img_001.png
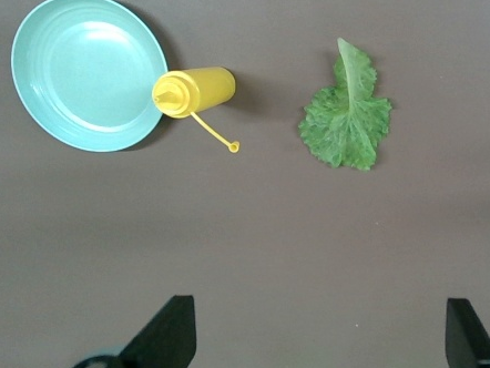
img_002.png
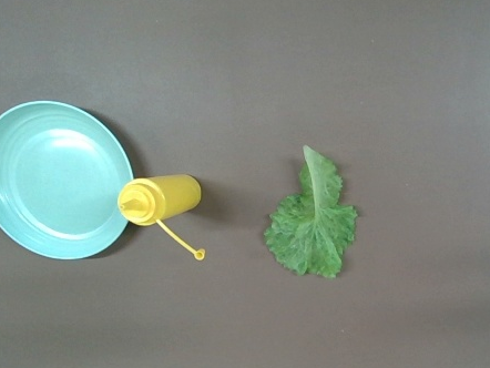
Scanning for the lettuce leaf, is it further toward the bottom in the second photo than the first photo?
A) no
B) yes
B) yes

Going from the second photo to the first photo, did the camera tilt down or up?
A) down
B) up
A) down

